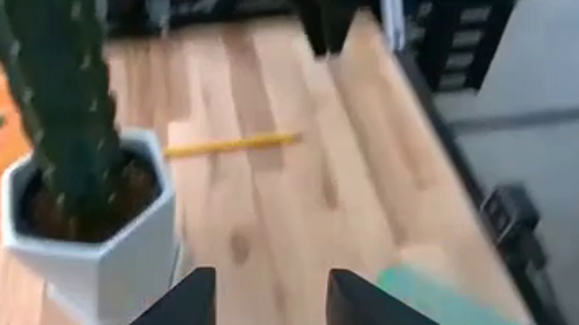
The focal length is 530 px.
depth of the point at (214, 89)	28 inches.
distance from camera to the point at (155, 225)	15 inches.
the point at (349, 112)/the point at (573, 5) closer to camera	The point at (349, 112).
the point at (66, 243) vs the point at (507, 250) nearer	The point at (66, 243).
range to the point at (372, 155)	25 inches.
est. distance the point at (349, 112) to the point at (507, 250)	10 inches.
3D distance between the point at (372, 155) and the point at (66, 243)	14 inches.
